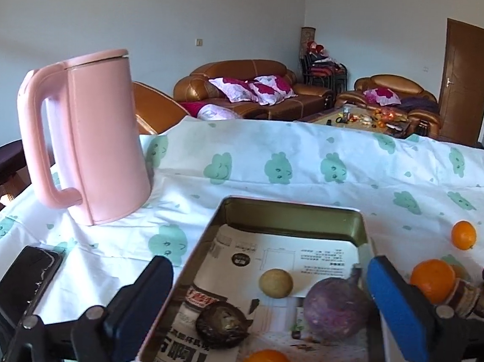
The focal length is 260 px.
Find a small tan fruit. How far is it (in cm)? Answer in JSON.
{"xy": [275, 282], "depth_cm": 20.1}
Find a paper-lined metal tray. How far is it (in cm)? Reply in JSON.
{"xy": [293, 207], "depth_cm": 26.6}
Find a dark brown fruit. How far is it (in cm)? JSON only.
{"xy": [220, 324], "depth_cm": 16.1}
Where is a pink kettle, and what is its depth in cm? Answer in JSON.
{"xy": [86, 135], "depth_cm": 23.9}
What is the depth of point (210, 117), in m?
1.374
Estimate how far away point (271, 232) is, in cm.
28.6
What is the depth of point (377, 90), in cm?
329.5
